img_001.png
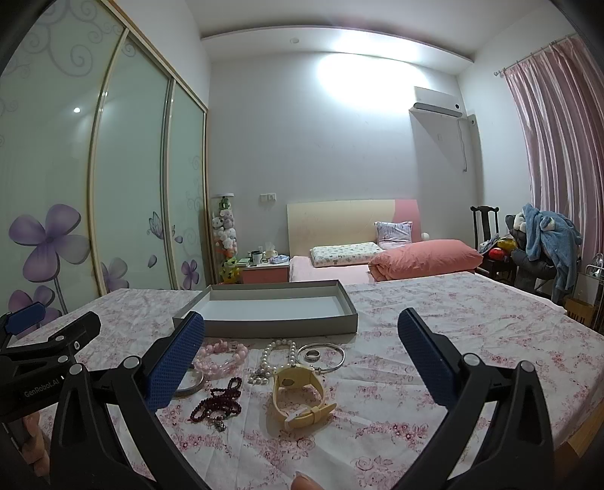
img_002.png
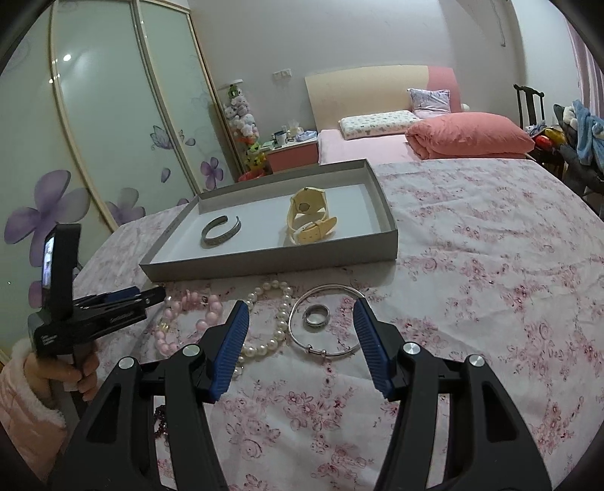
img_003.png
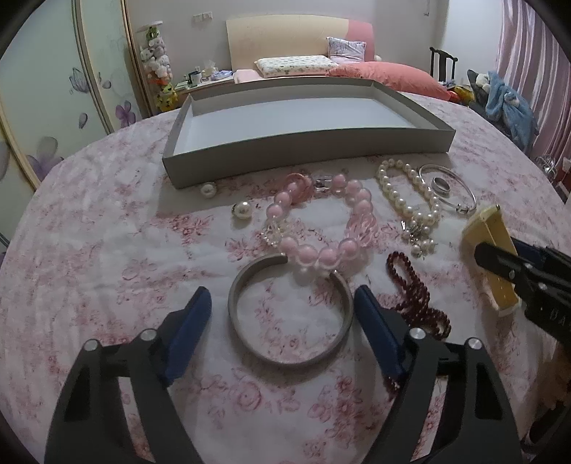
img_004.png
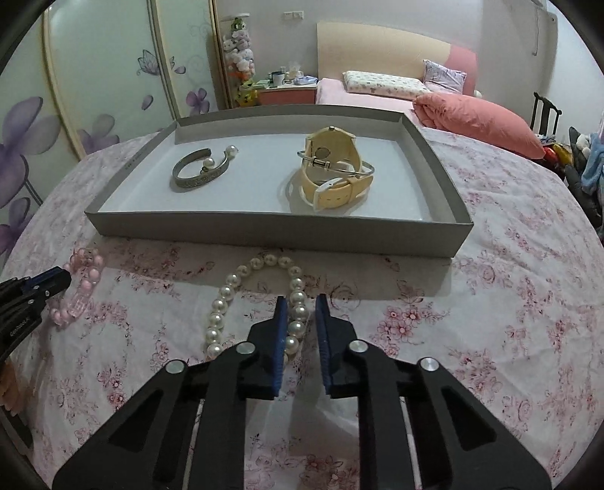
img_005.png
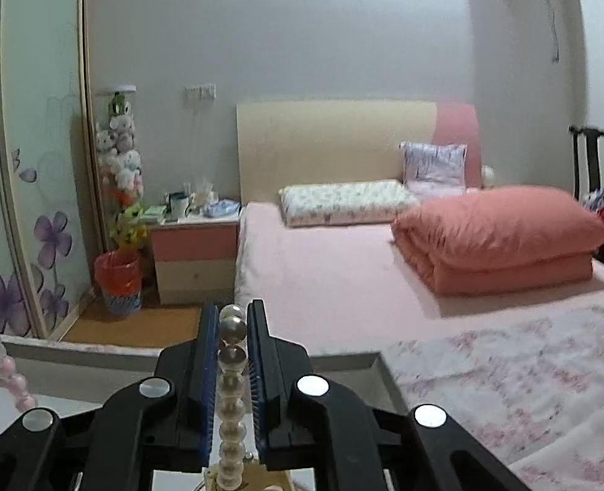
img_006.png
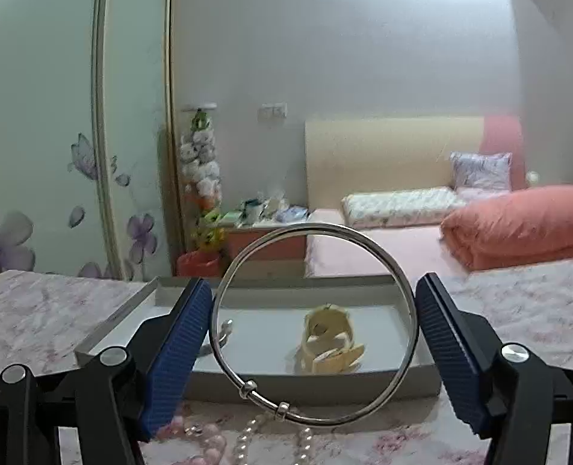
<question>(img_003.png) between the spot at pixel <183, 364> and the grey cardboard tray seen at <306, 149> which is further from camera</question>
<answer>grey cardboard tray seen at <306, 149></answer>
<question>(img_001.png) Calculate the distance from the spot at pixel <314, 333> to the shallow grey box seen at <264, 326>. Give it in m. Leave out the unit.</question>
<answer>0.08</answer>
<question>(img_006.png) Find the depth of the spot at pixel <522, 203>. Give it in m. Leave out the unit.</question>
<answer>1.19</answer>
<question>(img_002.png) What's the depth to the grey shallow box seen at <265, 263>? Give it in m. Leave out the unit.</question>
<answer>0.23</answer>
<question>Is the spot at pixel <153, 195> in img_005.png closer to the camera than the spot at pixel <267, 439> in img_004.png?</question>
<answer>no</answer>
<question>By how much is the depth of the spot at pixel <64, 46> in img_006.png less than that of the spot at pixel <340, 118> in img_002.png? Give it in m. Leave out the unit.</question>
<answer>0.70</answer>
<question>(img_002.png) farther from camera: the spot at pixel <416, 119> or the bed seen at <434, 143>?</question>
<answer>spot at pixel <416, 119></answer>
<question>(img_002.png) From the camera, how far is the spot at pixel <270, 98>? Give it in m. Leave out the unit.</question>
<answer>1.90</answer>
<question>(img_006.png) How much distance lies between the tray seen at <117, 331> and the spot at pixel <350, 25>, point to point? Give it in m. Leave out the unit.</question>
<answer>2.35</answer>
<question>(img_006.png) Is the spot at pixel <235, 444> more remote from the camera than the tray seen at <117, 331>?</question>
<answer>no</answer>
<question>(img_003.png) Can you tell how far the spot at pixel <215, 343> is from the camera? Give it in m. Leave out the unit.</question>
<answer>0.10</answer>
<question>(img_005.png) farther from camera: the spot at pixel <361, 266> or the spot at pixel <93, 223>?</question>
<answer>spot at pixel <93, 223></answer>
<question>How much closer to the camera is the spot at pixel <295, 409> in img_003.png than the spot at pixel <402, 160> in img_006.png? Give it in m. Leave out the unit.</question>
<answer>2.13</answer>
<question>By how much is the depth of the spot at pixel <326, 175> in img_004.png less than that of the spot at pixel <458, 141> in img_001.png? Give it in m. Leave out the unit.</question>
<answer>2.26</answer>
